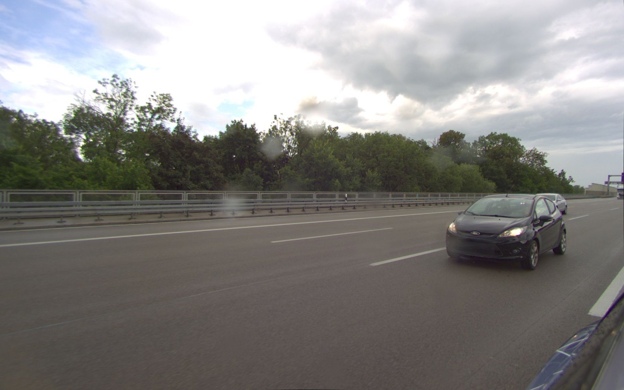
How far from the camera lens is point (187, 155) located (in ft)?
89.0

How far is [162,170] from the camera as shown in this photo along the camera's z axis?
929 inches

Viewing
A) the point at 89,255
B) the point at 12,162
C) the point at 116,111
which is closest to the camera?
the point at 89,255

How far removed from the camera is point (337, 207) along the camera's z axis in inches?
983

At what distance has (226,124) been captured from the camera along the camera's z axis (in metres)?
51.7

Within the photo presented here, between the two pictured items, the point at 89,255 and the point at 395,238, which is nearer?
the point at 89,255

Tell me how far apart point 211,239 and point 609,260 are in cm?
984

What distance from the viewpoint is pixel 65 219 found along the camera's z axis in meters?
13.9

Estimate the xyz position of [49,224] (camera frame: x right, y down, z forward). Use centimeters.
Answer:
(-1017, 127, 1272)

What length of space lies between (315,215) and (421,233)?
865cm

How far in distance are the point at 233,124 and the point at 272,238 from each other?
1676 inches

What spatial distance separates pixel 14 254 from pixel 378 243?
882cm

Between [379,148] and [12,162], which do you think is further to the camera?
[379,148]

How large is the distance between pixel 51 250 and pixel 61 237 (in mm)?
2377

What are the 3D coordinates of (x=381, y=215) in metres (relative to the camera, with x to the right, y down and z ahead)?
(4.47, 1.42, 19.59)

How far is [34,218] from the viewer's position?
45.3 ft

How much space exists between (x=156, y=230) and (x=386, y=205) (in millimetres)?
20775

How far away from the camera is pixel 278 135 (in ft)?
118

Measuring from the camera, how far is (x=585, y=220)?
55.3 ft

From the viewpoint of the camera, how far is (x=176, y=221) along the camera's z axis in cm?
1493

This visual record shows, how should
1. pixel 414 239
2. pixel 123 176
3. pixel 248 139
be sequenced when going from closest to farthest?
pixel 414 239, pixel 123 176, pixel 248 139

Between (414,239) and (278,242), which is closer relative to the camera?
(278,242)

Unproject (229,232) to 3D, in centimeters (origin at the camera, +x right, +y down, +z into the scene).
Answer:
(-276, 139, 1143)
